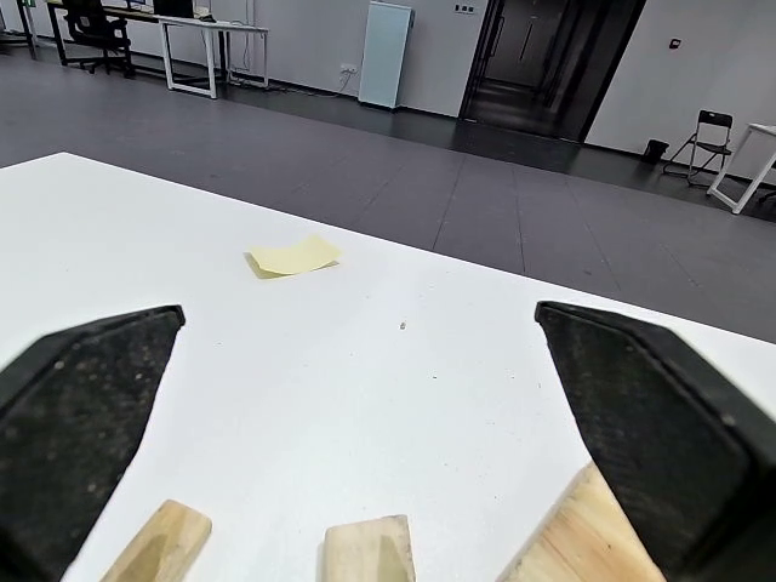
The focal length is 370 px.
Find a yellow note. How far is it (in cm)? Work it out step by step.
Position in the image: (313, 254)
Endpoints: (258, 264), (336, 248)
Apparent span = √((336 − 258)² + (264 − 248)²) = 80 px
Actual span ≈ 8.1 cm
Depth = focal length × actual span ÷ apparent span = 370 × 8.1 ÷ 80 = 37.5 cm
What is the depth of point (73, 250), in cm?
31.6
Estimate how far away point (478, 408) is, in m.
0.241
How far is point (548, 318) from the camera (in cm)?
9.4
